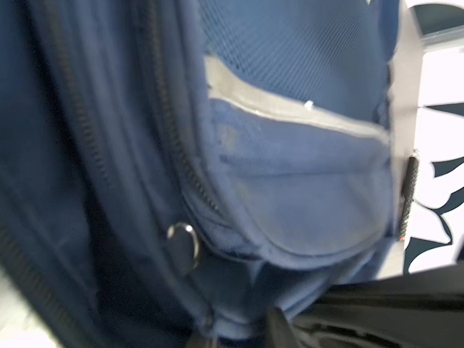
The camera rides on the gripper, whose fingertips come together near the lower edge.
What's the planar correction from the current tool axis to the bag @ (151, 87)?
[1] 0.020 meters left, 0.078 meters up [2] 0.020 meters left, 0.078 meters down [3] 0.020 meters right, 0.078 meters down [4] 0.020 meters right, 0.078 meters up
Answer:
1
